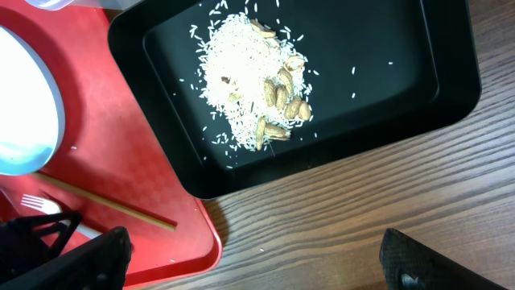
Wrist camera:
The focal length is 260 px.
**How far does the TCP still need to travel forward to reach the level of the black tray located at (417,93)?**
167mm

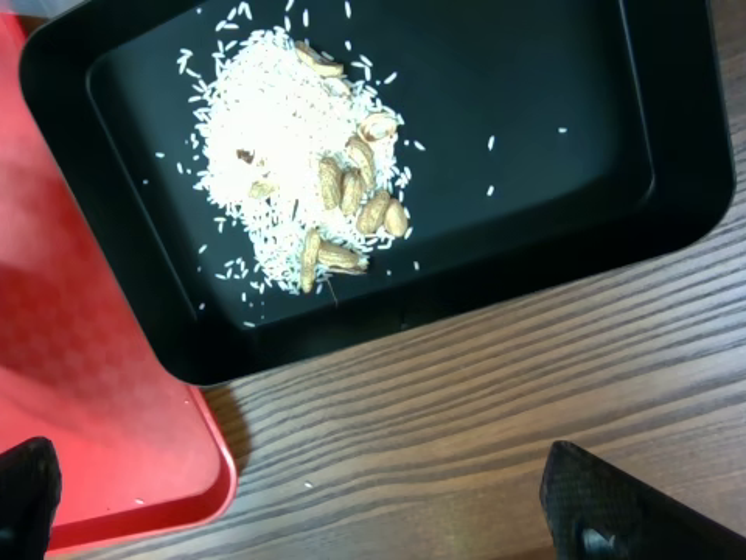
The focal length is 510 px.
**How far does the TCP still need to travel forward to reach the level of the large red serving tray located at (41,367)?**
203mm

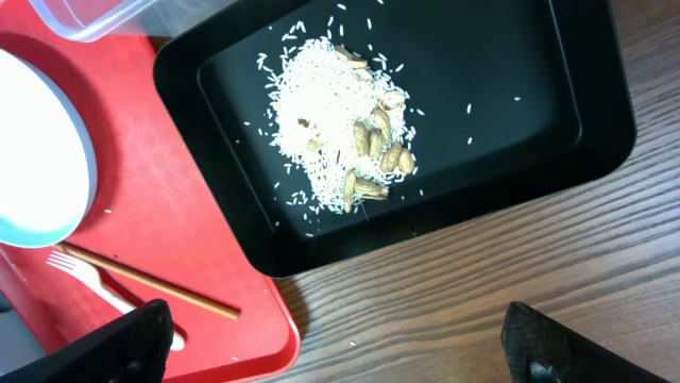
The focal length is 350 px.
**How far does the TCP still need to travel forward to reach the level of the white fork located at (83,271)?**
208mm

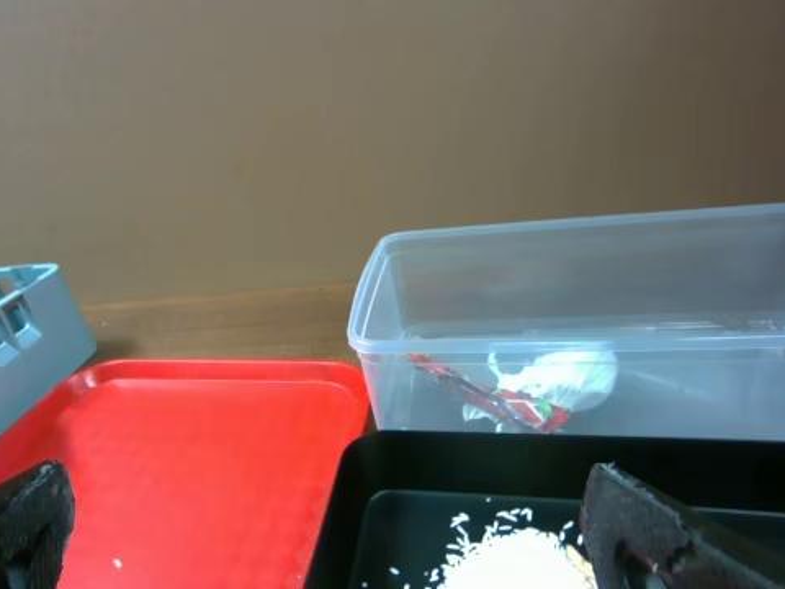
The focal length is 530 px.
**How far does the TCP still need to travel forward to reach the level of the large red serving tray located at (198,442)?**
252mm

